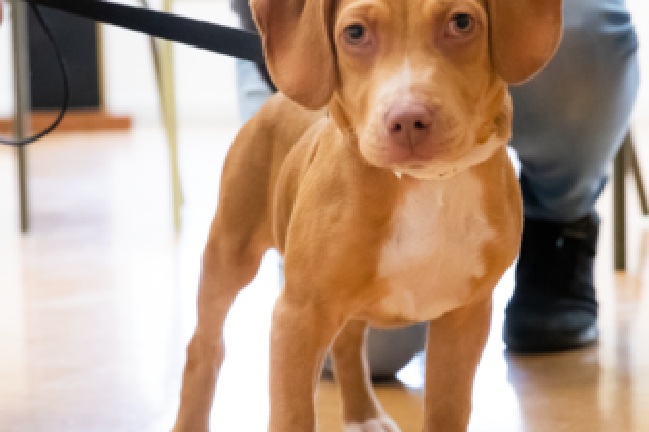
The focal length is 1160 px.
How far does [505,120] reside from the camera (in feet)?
3.52

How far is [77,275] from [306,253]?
1862 mm

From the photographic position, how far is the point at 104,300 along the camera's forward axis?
2.55 metres

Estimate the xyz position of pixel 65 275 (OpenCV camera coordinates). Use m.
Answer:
(-0.63, 0.15, 2.86)

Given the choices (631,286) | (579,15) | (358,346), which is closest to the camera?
(358,346)

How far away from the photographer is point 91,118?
767 cm

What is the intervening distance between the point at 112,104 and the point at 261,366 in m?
6.37

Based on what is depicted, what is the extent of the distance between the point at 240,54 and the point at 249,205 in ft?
0.58

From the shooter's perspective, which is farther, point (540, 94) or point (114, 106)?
point (114, 106)

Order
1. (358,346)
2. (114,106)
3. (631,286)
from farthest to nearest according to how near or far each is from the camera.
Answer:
(114,106)
(631,286)
(358,346)

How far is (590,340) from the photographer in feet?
6.65

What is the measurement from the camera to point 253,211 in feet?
4.44

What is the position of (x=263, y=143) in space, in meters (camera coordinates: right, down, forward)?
(-0.07, -0.08, 1.35)

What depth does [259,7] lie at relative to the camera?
3.44 ft

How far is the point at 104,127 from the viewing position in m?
7.70

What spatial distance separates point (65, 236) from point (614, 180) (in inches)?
65.0

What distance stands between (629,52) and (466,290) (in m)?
0.98

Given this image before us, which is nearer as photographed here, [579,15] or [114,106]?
[579,15]

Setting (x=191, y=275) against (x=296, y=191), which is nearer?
(x=296, y=191)

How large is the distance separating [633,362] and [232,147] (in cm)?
85

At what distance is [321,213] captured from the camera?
109 centimetres

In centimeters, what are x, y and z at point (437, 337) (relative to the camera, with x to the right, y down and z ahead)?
(11, 12, 116)

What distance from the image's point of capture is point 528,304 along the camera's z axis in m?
2.03
